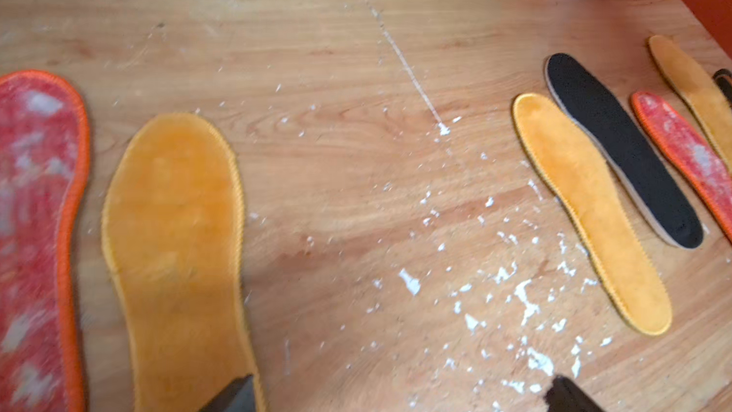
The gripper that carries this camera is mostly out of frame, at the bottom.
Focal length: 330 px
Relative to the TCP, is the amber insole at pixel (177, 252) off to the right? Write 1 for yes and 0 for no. 0
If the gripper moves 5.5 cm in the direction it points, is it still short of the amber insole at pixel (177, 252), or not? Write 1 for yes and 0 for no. 1
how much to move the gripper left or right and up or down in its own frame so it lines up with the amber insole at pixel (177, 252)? 13.9 cm to the left, 3.0 cm down
